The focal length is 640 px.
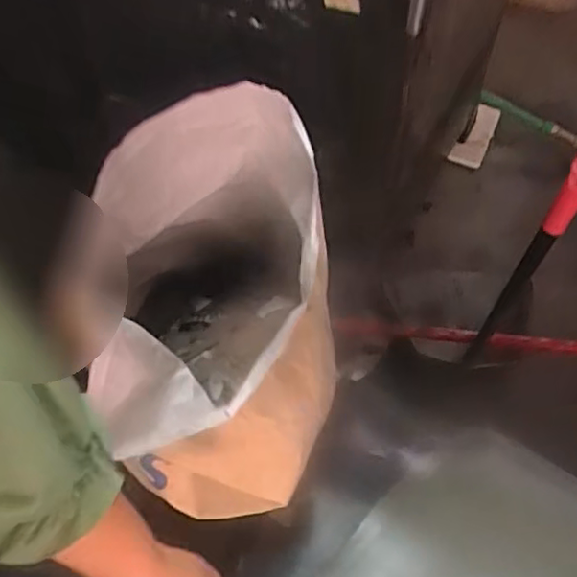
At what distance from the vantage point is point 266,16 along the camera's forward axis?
0.752 meters

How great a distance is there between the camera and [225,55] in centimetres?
86.5

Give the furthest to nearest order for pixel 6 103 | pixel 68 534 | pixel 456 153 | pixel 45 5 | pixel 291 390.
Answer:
1. pixel 456 153
2. pixel 6 103
3. pixel 45 5
4. pixel 291 390
5. pixel 68 534

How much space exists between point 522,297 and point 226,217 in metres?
0.645

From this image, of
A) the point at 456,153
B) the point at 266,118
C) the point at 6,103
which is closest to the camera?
the point at 266,118

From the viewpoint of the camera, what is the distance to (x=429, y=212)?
1529 mm

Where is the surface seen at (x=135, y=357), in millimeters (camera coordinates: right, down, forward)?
(-160, 71, 673)

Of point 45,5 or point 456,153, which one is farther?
point 456,153

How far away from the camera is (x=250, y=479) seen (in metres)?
0.725

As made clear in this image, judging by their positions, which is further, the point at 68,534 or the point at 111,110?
the point at 111,110

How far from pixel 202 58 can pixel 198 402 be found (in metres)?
0.490

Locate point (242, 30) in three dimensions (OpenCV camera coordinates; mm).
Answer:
(-58, -330, 793)

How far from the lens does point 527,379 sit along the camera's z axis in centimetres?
130.5

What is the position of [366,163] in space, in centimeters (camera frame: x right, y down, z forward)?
(11.3, -18.0, 90.4)

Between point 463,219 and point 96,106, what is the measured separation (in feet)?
2.890

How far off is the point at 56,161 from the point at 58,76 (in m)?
0.245

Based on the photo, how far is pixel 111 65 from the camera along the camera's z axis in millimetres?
1045

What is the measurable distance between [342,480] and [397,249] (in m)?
0.539

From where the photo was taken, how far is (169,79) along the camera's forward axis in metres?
0.999

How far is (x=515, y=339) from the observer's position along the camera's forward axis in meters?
1.118

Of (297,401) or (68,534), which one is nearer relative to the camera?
(68,534)

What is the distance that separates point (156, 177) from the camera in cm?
73.4

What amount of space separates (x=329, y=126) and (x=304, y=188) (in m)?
0.139
